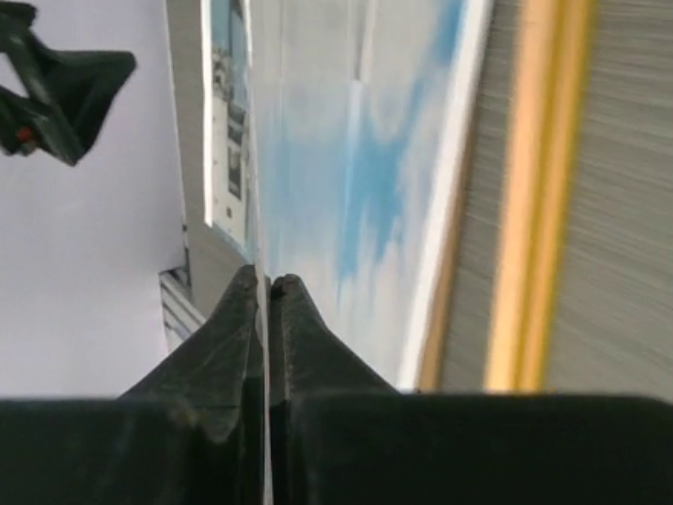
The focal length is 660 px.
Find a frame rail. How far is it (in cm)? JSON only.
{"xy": [546, 100], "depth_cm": 29.7}
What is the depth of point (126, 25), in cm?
71.1
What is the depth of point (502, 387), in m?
0.358
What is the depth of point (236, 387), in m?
0.079
